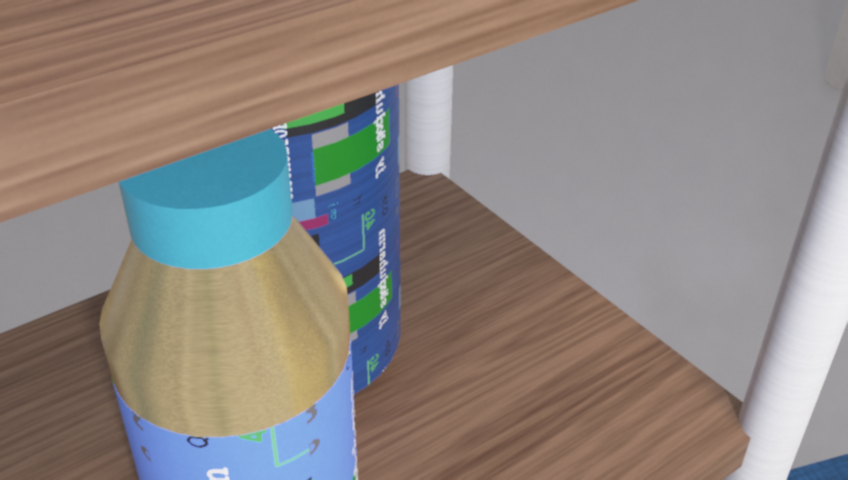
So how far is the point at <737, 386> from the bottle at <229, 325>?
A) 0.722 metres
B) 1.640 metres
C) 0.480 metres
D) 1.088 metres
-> B
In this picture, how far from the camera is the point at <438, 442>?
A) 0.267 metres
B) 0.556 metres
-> A
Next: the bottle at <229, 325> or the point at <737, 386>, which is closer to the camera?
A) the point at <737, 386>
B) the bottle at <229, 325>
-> B
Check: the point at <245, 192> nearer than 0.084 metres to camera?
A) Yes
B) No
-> B
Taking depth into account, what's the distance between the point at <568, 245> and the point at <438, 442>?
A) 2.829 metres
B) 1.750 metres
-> B
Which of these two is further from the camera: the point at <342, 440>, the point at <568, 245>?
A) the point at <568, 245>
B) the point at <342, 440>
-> A
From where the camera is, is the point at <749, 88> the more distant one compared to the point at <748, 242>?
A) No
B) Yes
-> B
